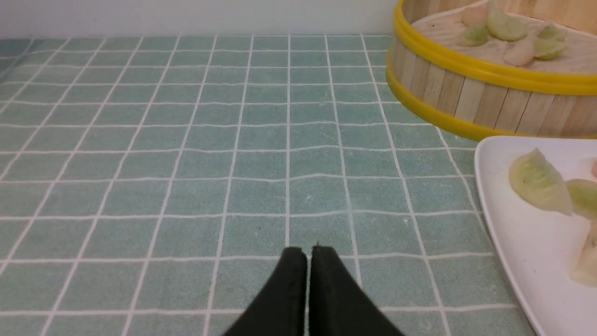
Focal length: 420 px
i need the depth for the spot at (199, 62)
about 19.1 inches

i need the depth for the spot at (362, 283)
about 10.7 inches

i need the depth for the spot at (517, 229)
about 12.0 inches

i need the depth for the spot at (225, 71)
about 18.5 inches

